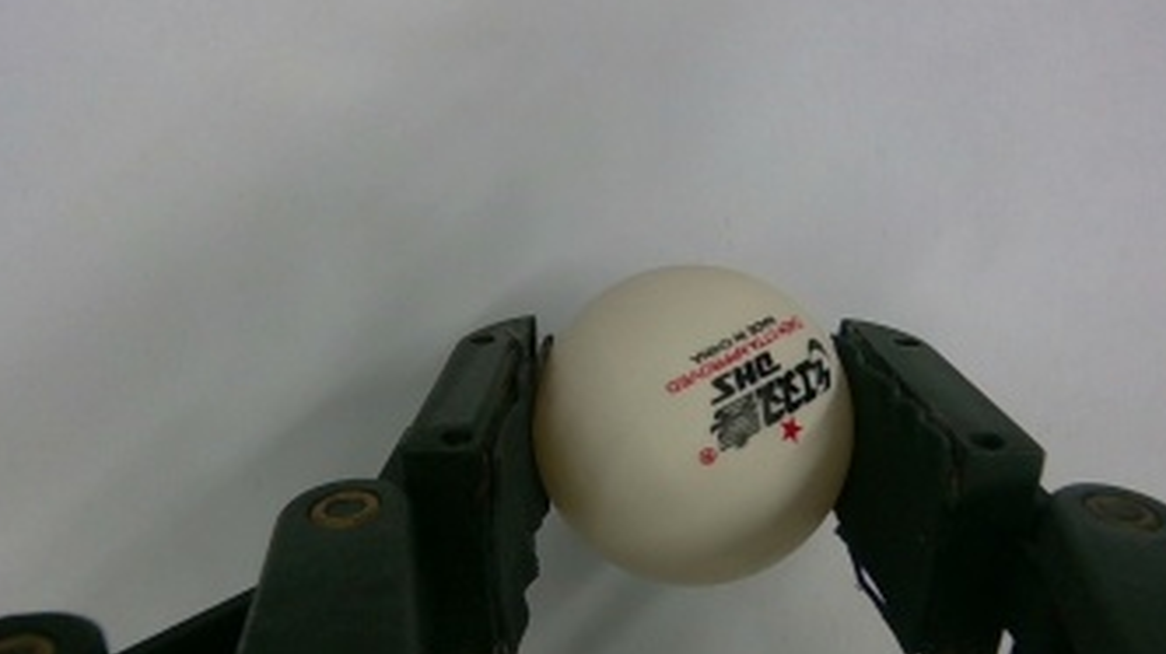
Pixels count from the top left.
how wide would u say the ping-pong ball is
3.3cm.
